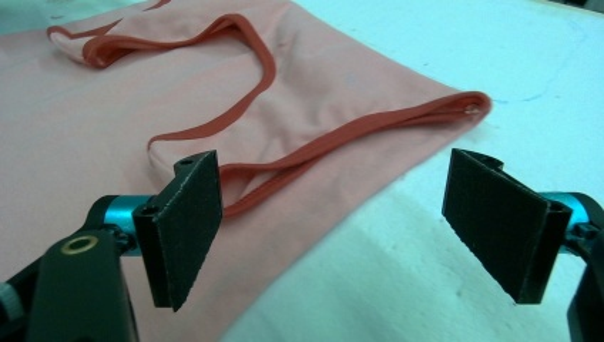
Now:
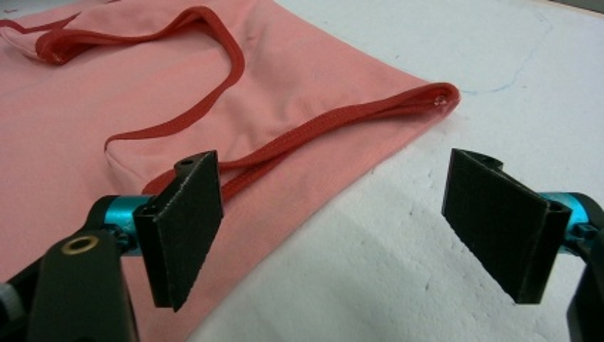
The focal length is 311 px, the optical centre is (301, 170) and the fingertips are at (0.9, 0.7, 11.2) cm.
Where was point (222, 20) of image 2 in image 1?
[255, 27]
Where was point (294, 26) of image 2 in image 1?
[324, 33]
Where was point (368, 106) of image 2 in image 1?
[398, 113]
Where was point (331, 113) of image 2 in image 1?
[362, 119]
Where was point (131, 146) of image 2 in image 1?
[172, 146]
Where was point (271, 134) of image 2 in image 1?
[304, 139]
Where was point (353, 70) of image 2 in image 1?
[383, 77]
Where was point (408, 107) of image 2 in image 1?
[438, 115]
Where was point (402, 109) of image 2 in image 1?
[432, 117]
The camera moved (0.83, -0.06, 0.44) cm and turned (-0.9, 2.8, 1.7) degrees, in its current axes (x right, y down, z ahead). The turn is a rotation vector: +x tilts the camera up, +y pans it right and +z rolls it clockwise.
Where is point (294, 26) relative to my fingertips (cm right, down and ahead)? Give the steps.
Same point in image 1: (324, 33)
Lens distortion: small
Corrected for the turn = (324, 33) rotated by (0.9, -2.8, -1.7) degrees = (305, 27)
Shift in x = 305 - 294 = 11 px
Pixels from centre = 305 - 301 = 4 px
Depth = (focal length * move right - pixels from centre * move ahead) / shift = (311 * 0.83 - 4 * 0.44) / 11 = (258.13 - 1.76) / 11 = 256.37 / 11 = 23.3 cm
Right of the camera = (x - centre x) * depth / focal length = (294 - 301) * 23.3 / 311 = -0.5 cm
Down from the camera = (y - centre y) * depth / focal length = (26 - 170) * 23.3 / 311 = -10.8 cm
From the fingertips = (right, down, depth) - fingertips = (-0.5, -10.8, 23.3) - (0.9, 0.7, 11.2) = (-1.4, -11.5, 12.1) cm
Between the fingers? no
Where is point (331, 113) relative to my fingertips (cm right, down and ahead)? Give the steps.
Same point in image 1: (362, 119)
Lens distortion: small
Corrected for the turn = (362, 119) rotated by (0.9, -2.8, -1.7) degrees = (345, 113)
Shift in x = 345 - 331 = 14 px
Pixels from centre = 345 - 301 = 44 px
Depth = (focal length * move right - pixels from centre * move ahead) / shift = (311 * 0.83 - 44 * 0.44) / 14 = (258.13 - 19.36) / 14 = 238.77 / 14 = 17.1 cm
Right of the camera = (x - centre x) * depth / focal length = (331 - 301) * 17.1 / 311 = 1.6 cm
Down from the camera = (y - centre y) * depth / focal length = (113 - 170) * 17.1 / 311 = -3.1 cm
From the fingertips = (right, down, depth) - fingertips = (1.6, -3.1, 17.1) - (0.9, 0.7, 11.2) = (0.7, -3.8, 5.9) cm
Between the fingers? no
